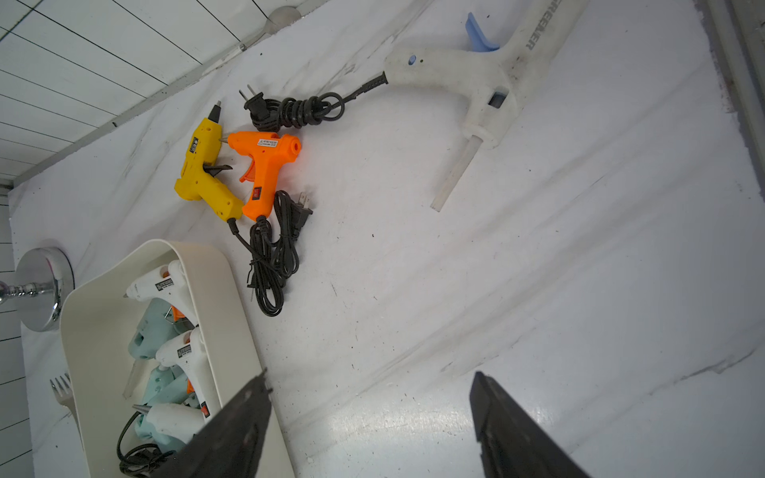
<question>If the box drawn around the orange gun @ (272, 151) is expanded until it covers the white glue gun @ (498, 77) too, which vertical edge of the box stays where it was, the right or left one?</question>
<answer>left</answer>
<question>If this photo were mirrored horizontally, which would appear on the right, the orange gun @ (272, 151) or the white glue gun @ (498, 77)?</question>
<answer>the orange gun</answer>
